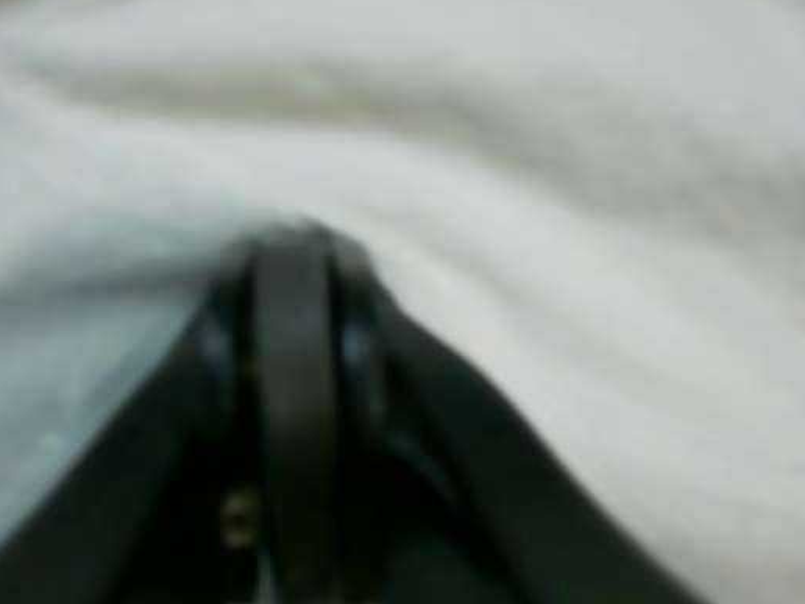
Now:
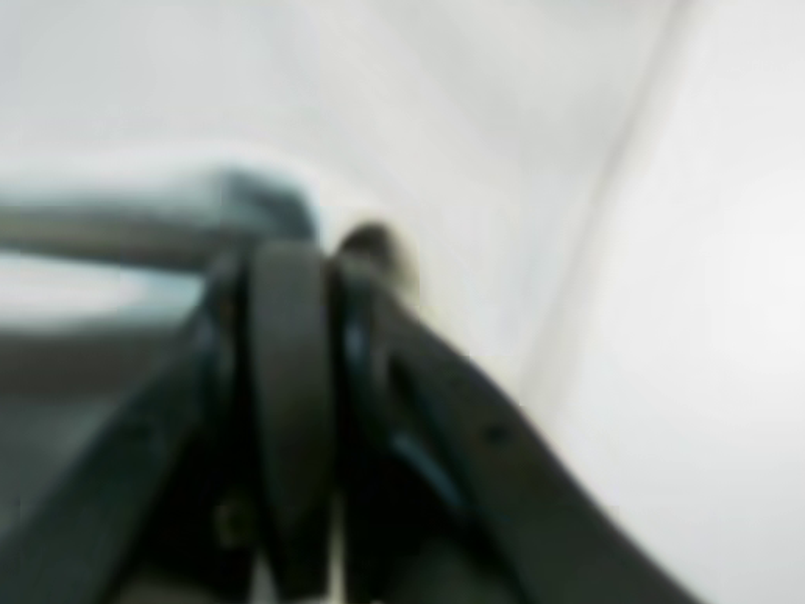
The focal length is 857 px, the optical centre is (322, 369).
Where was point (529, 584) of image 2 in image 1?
on the gripper
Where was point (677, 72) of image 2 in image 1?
out of view
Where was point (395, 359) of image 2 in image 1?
on the gripper
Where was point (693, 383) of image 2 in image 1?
out of view
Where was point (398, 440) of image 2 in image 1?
on the gripper
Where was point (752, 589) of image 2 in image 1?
out of view
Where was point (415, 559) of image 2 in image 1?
on the gripper
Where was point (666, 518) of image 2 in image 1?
out of view
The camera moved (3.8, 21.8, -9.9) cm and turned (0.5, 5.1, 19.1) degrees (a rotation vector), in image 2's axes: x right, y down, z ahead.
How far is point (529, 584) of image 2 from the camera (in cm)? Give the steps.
In image 1: it moves with the camera, so can't triangulate
Depth ≈ 6.5 cm
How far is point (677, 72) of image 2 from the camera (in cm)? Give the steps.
In image 1: out of view, so can't triangulate
Depth ≈ 19.5 cm
